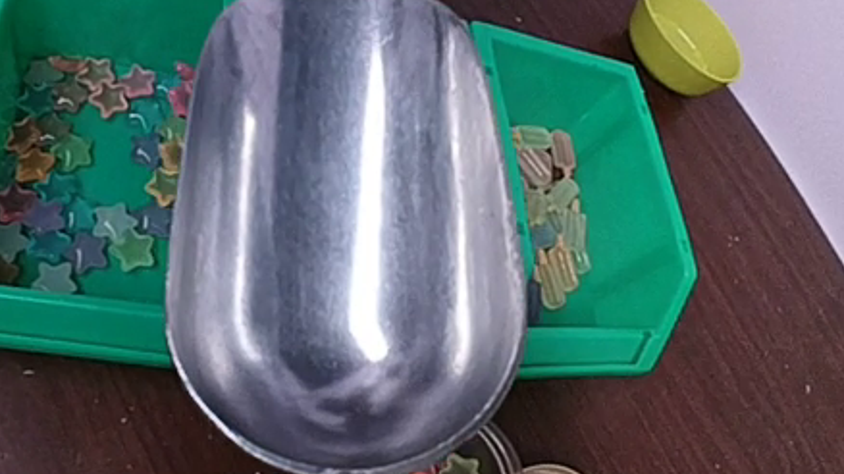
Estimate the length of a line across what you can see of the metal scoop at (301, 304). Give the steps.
Physical size ≈ 5.7 cm
Endpoints: (168, 304), (525, 304)
Size in pixels = 525 − 168 = 357 px
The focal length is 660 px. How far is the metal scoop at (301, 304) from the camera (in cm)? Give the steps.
Depth = focal length × physical size ÷ size in pixels = 660 × 5.7 ÷ 357 = 10.5 cm
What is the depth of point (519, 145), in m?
0.407
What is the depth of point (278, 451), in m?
0.085
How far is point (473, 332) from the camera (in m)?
0.105
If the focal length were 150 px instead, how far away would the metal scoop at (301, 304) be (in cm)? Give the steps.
Depth = focal length × physical size ÷ size in pixels = 150 × 5.7 ÷ 357 = 2.4 cm
